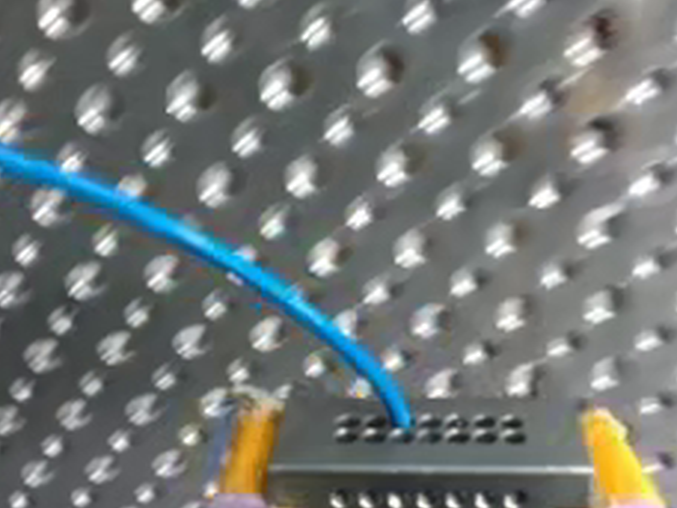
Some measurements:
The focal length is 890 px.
Prompt: depth of the point at 337,25
(A) 0.173 m
(B) 1.659 m
(C) 0.781 m
(D) 0.368 m
Response: A

Prompt: Compare the depth of the point at 188,176 and the dark rectangular connector at 426,464; which is closer to the camera?
(A) the point at 188,176
(B) the dark rectangular connector at 426,464
Response: B

Prompt: Of the point at 316,164 and the point at 43,313, is the latter farther from the camera?
(A) Yes
(B) No
Response: A

Prompt: Give me the depth of the point at 390,209.
(A) 0.374 m
(B) 0.192 m
Response: B

Prompt: How far from the dark rectangular connector at 426,464 is the point at 188,176?
(A) 0.100 m
(B) 0.194 m
(C) 0.051 m
Response: A

Prompt: What is the direct line distance between the point at 43,224 and the point at 488,176?
(A) 0.102 m
(B) 0.055 m
Response: A

Prompt: At what distance from the camera does the point at 488,176 appear?
(A) 0.086 m
(B) 0.394 m
(C) 0.184 m
Response: C

Prompt: Where along the depth axis is the point at 43,224, counting from the camera?
(A) 0.408 m
(B) 0.211 m
Response: B

